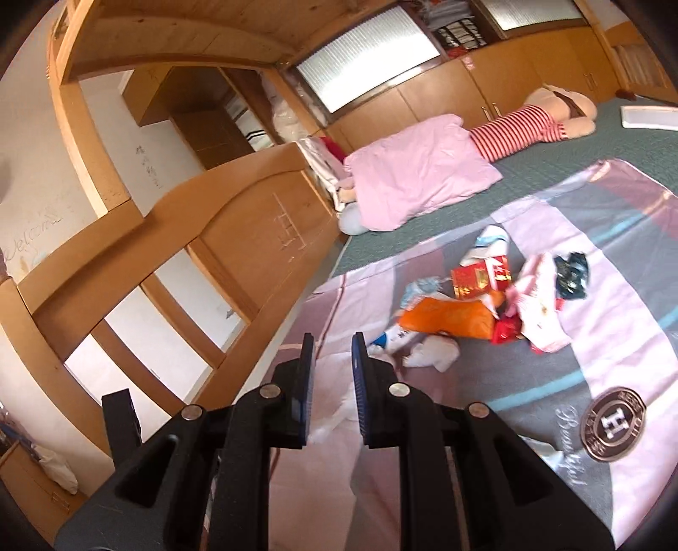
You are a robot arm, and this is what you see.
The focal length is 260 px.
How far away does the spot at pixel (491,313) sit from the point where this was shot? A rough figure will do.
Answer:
27 cm
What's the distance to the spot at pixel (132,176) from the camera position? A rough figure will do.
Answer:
143 cm
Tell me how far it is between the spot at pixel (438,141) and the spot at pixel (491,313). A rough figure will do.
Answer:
74 cm
